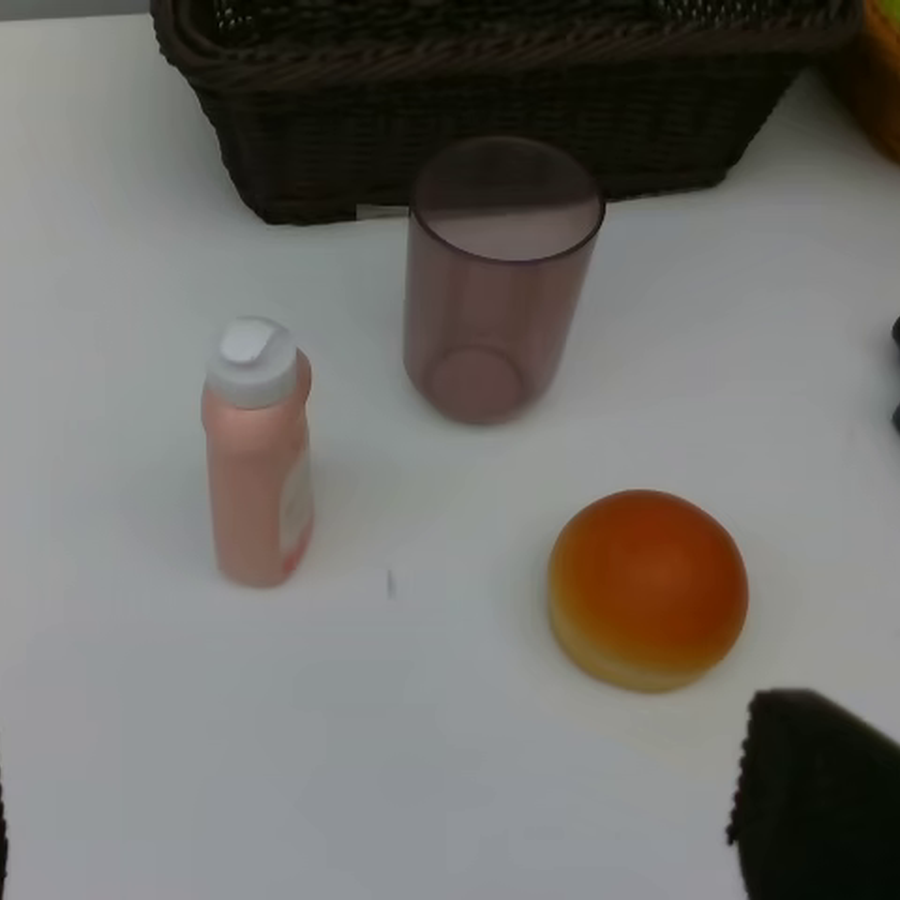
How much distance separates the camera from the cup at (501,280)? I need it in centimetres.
38.4 centimetres

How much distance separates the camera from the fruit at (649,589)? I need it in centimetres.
36.9 centimetres

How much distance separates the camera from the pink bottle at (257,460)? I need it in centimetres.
35.2 centimetres

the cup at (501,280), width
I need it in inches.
2.5 inches

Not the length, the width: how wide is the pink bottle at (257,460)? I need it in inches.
1.3 inches

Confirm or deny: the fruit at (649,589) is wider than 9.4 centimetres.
no

